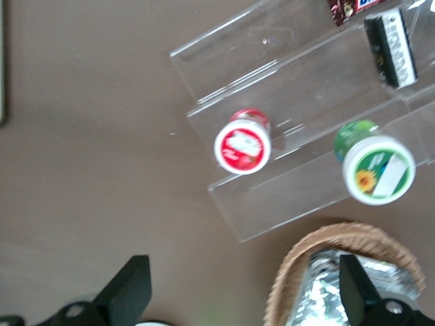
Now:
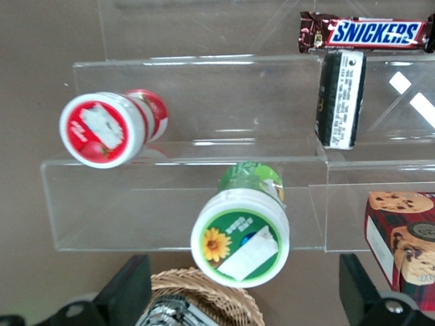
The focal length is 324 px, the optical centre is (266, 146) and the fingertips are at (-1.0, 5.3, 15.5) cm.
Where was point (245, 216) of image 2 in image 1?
[377, 154]
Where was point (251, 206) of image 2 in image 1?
[378, 145]
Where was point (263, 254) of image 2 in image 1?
[399, 173]
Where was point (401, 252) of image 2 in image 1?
out of view
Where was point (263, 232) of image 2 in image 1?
[393, 159]
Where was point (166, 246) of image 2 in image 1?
[313, 207]
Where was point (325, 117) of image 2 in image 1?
[388, 67]
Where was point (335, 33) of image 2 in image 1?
out of view
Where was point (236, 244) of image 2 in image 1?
[378, 174]
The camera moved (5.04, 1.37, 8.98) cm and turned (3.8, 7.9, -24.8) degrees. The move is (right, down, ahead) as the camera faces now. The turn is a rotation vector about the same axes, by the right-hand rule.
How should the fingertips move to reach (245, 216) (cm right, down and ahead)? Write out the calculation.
In image 1: (377, 154)
Lens distortion: small
Corrected for the turn = (377, 154) rotated by (-3.8, -7.9, 24.8) degrees = (313, 210)
Disparity in x = 313 - 245 = 68 px
Pixels from centre = 313 - 266 = 47 px
Depth = (focal length * move right - pixels from centre * move ahead) / disparity = (324 * 5.04 - 47 * 8.98) / 68 = (1632.96 - 422.06) / 68 = 1210.9 / 68 = 17.8 cm
Right of the camera = (x - centre x) * depth / focal length = (245 - 266) * 17.8 / 324 = -1.2 cm
Down from the camera = (y - centre y) * depth / focal length = (216 - 146) * 17.8 / 324 = 3.8 cm
From the fingertips = (right, down, depth) - fingertips = (-1.2, 3.8, 17.8) - (-1.0, 5.3, 15.5) = (-0.2, -1.5, 2.3) cm
Between the fingers? no
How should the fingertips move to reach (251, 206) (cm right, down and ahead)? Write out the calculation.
In image 1: (378, 145)
Lens distortion: small
Corrected for the turn = (378, 145) rotated by (-3.8, -7.9, 24.8) degrees = (318, 202)
Disparity in x = 318 - 251 = 67 px
Pixels from centre = 318 - 266 = 52 px
Depth = (focal length * move right - pixels from centre * move ahead) / disparity = (324 * 5.04 - 52 * 8.98) / 67 = (1632.96 - 466.96) / 67 = 1166 / 67 = 17.4 cm
Right of the camera = (x - centre x) * depth / focal length = (251 - 266) * 17.4 / 324 = -0.8 cm
Down from the camera = (y - centre y) * depth / focal length = (206 - 146) * 17.4 / 324 = 3.2 cm
From the fingertips = (right, down, depth) - fingertips = (-0.8, 3.2, 17.4) - (-1.0, 5.3, 15.5) = (0.2, -2.1, 1.9) cm
Between the fingers? no
